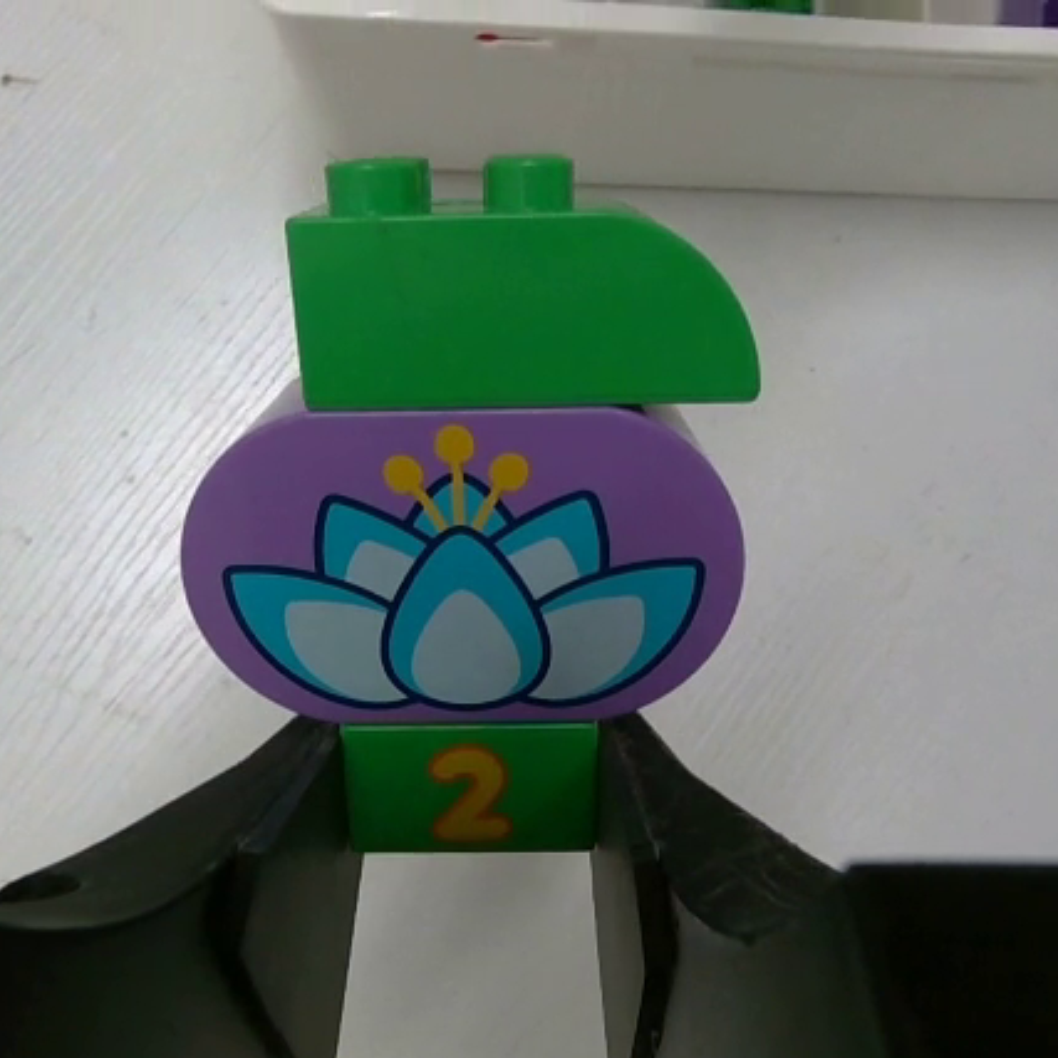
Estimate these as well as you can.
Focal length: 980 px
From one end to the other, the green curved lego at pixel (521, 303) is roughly 4 cm.
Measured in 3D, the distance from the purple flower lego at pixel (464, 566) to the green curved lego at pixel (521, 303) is 3 cm.
